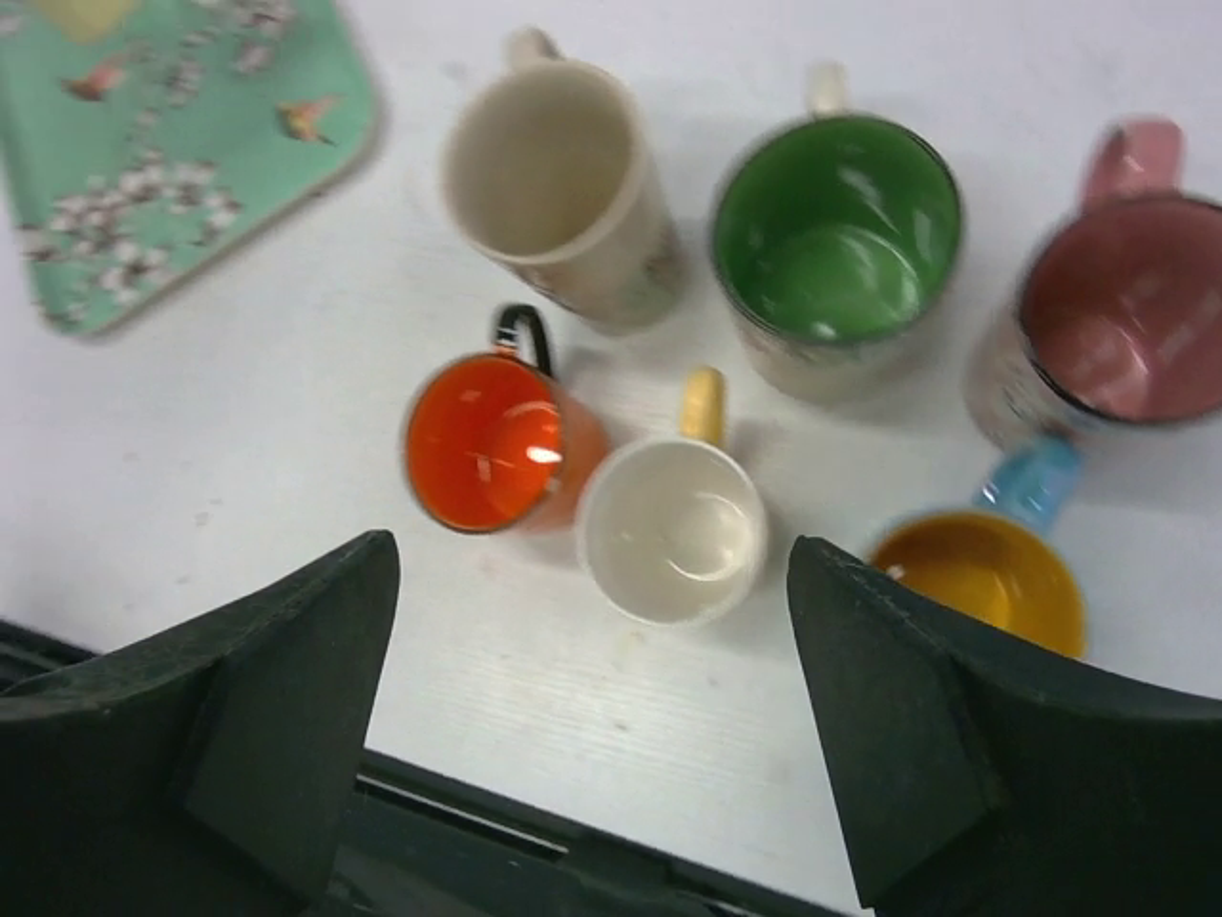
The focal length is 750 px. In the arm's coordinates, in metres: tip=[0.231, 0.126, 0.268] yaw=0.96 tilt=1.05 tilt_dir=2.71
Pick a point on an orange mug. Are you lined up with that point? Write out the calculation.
Orange mug: pixel (503, 449)
Where the gripper would land if lowered straight down: (743, 563)
Error right in the picture: about -0.140 m
Error up in the picture: about 0.068 m
Picture right, in the arm's axes = (cos(yaw), sin(yaw)) = (cos(0.96), sin(0.96)) = (0.574, 0.819)
Picture up, in the arm's axes = (-sin(yaw), cos(yaw)) = (-0.819, 0.574)
Move = error right * picture right + error up * picture up = -0.140 * (0.574, 0.819) + 0.068 * (-0.819, 0.574) = (-0.136, -0.076) m
Target = tip + move = (0.231, 0.126) + (-0.136, -0.076) = (0.095, 0.050) m
Length of the move = sqrt((-0.136)^2 + (-0.076)^2) = 0.156 m
Lined up (within 0.02 m)? 0.156 >= 0.02, so no
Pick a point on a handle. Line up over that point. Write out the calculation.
Handle: pixel (1033, 482)
Where the gripper would land if lowered straight down: (743, 563)
Error right in the picture: about 0.119 m
Error up in the picture: about 0.029 m
Picture right, in the arm's axes = (cos(yaw), sin(yaw)) = (cos(0.96), sin(0.96)) = (0.574, 0.819)
Picture up, in the arm's axes = (-sin(yaw), cos(yaw)) = (-0.819, 0.574)
Move = error right * picture right + error up * picture up = 0.119 * (0.574, 0.819) + 0.029 * (-0.819, 0.574) = (0.045, 0.114) m
Target = tip + move = (0.231, 0.126) + (0.045, 0.114) = (0.276, 0.240) m
Length of the move = sqrt(0.045^2 + 0.114^2) = 0.123 m
Lined up before moving (within 0.02 m)? 0.123 >= 0.02, so no
